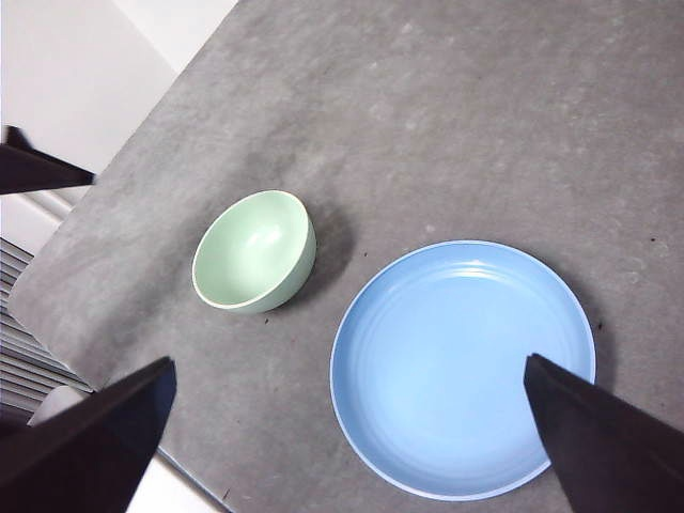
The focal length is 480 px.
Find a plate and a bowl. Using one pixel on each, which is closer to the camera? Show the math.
Plate: at (464, 370), depth: about 37.4 cm
Bowl: at (254, 251), depth: about 54.6 cm
Depths: 37.4 < 54.6
Closer: plate
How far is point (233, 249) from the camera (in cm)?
55.3
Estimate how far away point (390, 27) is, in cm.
65.6
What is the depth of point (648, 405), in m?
0.315
